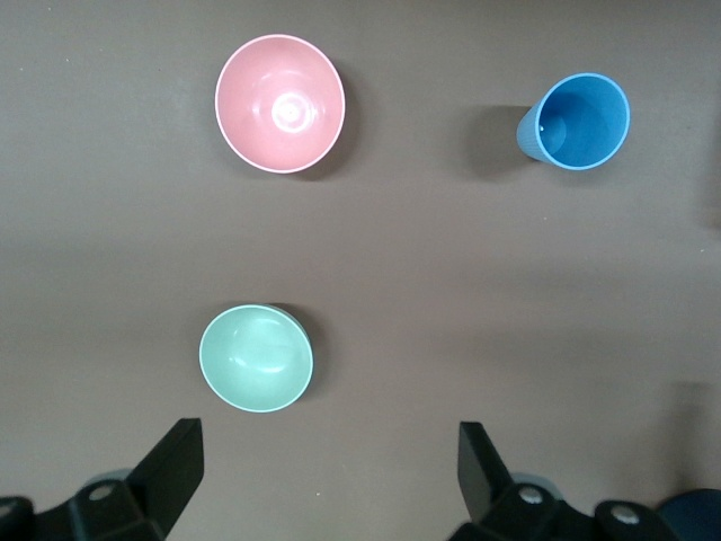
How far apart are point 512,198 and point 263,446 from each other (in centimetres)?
45.7

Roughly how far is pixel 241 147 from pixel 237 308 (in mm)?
181

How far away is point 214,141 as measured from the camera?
0.510 metres

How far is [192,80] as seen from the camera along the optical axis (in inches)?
19.56

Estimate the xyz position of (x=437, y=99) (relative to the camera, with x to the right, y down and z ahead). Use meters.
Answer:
(0.083, -0.193, 0.487)

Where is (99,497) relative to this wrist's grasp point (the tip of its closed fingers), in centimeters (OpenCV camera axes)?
(-5.2, -0.6, -6.0)

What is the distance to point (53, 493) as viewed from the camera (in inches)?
24.72

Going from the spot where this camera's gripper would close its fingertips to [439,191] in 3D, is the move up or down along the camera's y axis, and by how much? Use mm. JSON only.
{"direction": "up", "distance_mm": 154}

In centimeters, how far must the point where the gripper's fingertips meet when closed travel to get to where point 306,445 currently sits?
46.5

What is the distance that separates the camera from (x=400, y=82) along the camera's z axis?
1.592 ft

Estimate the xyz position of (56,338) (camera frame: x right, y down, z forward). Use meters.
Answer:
(-0.408, 0.088, 0.575)

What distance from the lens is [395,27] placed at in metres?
0.473

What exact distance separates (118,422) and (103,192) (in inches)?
12.33

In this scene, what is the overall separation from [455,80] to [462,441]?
440 mm

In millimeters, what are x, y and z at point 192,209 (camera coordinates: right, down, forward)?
(-208, -77, 529)

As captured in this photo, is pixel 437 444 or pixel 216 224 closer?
pixel 216 224

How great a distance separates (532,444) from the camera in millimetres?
570

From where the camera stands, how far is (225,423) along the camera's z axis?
1.932 ft

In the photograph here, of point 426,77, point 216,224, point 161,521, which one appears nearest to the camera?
point 161,521

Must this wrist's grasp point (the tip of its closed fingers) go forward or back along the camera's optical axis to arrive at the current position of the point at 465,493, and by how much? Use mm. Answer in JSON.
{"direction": "back", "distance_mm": 27}

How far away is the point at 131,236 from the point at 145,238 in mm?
19

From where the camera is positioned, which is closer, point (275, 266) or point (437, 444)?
point (275, 266)

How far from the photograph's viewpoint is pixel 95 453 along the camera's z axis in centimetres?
61.0

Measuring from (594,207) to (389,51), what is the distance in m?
0.294

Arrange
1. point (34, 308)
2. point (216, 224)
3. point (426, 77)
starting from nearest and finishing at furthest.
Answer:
point (426, 77) → point (216, 224) → point (34, 308)

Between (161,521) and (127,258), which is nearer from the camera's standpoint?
(161,521)

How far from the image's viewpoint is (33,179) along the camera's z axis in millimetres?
531
